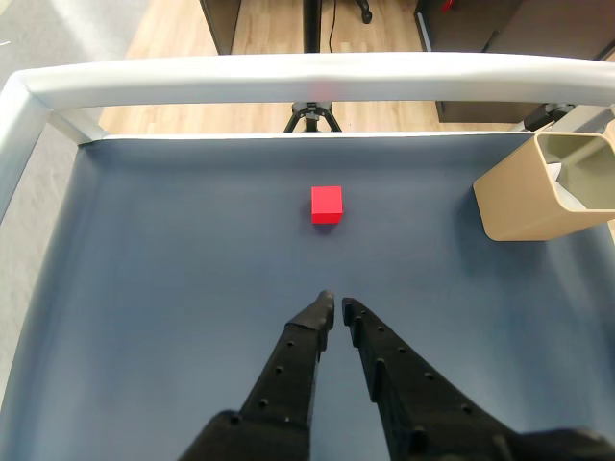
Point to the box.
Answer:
(537, 192)

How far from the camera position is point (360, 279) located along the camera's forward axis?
0.220 meters

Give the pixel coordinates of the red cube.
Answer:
(328,205)
